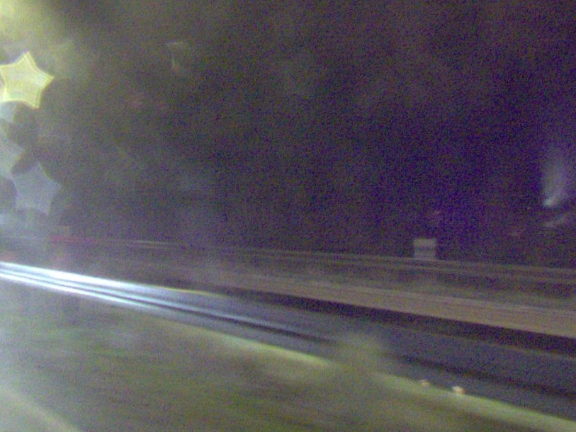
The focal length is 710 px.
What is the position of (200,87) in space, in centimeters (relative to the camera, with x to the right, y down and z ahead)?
(-660, -932, 5228)

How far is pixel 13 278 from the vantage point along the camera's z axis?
10.2 m

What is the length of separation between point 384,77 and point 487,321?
46.1 m

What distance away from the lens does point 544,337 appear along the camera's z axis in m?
9.93

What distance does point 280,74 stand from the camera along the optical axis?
28.0 m

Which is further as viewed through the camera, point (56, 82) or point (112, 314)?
point (56, 82)

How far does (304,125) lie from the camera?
96.5ft

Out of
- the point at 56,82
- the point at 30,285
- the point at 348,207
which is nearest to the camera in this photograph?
the point at 30,285

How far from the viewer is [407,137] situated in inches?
2239

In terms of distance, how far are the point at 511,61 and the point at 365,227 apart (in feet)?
64.7

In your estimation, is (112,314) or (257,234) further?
(257,234)

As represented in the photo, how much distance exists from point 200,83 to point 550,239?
139 feet

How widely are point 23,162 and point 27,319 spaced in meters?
47.8

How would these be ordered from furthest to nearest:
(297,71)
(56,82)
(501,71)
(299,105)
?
1. (56,82)
2. (501,71)
3. (299,105)
4. (297,71)

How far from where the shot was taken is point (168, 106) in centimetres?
4543

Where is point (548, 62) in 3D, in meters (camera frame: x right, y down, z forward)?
(9.21, -5.32, 25.88)

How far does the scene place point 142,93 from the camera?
1786 inches

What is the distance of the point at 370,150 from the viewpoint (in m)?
29.1

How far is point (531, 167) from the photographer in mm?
48985

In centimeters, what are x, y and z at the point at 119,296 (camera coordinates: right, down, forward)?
(-184, 85, 755)

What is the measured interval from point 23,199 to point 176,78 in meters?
17.0

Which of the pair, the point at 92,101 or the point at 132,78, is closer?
the point at 132,78

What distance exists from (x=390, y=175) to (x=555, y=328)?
12870mm
